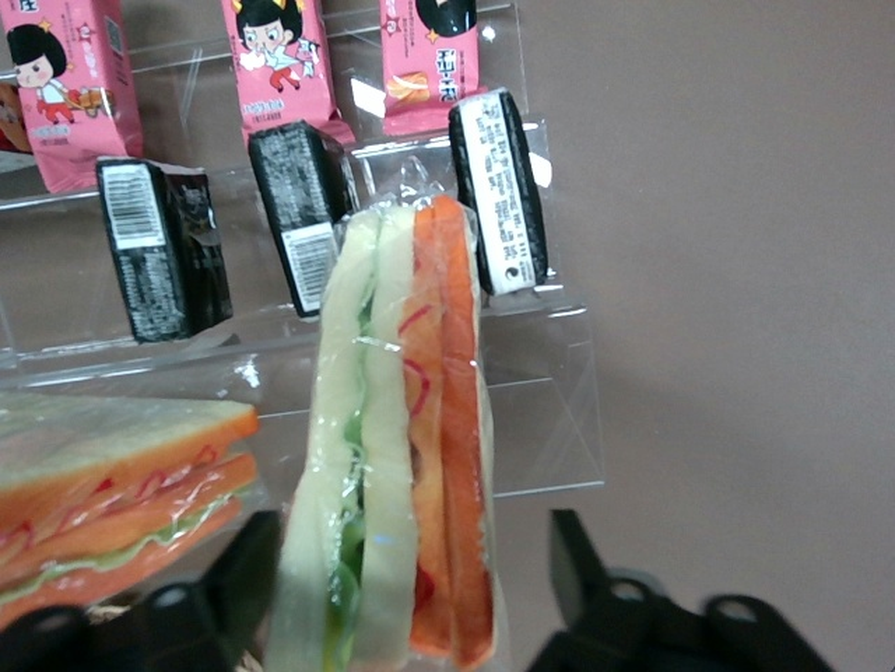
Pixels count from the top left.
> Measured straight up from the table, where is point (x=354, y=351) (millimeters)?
199
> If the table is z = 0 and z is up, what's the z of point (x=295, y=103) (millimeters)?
64
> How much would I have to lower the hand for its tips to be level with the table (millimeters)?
211
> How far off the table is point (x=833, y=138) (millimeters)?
0
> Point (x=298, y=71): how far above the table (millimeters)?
65
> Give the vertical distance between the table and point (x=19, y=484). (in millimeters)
223
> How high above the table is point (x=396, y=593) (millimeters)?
242
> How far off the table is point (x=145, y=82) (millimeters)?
0
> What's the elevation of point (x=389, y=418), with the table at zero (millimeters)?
213
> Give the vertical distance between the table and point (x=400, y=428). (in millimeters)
215
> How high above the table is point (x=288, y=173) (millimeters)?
141
